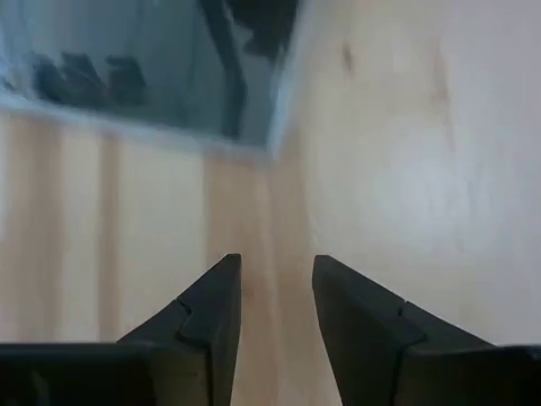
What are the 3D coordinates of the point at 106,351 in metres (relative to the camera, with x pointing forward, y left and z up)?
(0.034, 0.016, -0.014)

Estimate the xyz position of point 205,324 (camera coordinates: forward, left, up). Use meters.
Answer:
(0.064, 0.012, -0.022)

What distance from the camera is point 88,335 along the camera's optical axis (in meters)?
0.136

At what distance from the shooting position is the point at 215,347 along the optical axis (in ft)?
0.208

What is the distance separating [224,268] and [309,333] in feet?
0.177

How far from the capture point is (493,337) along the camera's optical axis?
127 mm

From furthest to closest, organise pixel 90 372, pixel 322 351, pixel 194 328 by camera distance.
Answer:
pixel 322 351, pixel 194 328, pixel 90 372

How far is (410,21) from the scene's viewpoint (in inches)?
5.78

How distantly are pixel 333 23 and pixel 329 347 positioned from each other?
0.123 meters

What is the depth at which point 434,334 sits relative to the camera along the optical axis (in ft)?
0.208

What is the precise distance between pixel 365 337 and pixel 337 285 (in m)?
0.016

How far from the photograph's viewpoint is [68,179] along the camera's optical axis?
0.479 feet

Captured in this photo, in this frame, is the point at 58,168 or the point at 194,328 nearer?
the point at 194,328

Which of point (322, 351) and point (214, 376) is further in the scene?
point (322, 351)

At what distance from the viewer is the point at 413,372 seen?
57 millimetres

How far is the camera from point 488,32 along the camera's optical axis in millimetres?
144
